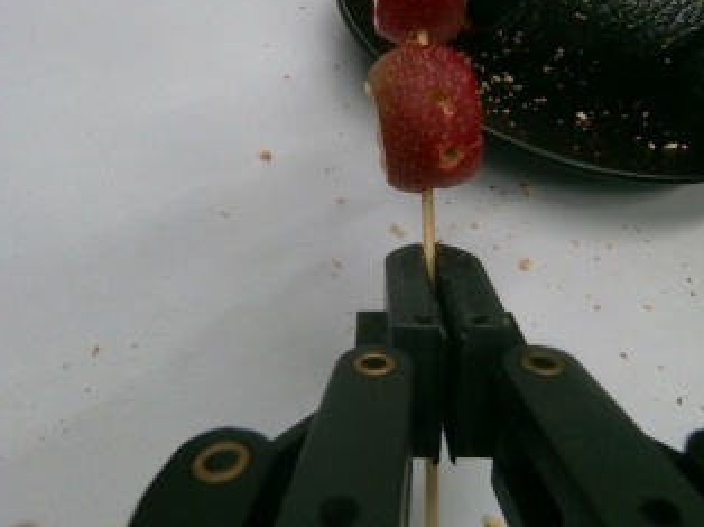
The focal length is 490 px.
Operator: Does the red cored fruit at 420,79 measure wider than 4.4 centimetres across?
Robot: No.
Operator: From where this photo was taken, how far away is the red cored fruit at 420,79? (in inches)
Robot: 3.1 inches.
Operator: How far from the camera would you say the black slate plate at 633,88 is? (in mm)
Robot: 224 millimetres.
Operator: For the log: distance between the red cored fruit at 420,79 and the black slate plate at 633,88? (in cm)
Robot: 18.8 centimetres.
